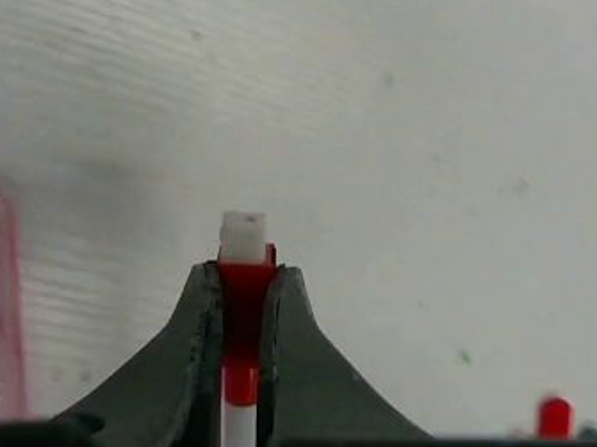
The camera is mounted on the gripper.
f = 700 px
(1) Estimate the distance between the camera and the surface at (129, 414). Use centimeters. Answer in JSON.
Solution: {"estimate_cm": 8}
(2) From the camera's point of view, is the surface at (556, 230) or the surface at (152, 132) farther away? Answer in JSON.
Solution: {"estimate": "surface at (556, 230)"}
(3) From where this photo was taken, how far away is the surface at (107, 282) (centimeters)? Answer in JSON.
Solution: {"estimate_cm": 19}
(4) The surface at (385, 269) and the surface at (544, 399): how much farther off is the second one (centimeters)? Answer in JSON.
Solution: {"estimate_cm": 6}
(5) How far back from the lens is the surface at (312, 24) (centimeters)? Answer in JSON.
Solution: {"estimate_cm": 20}
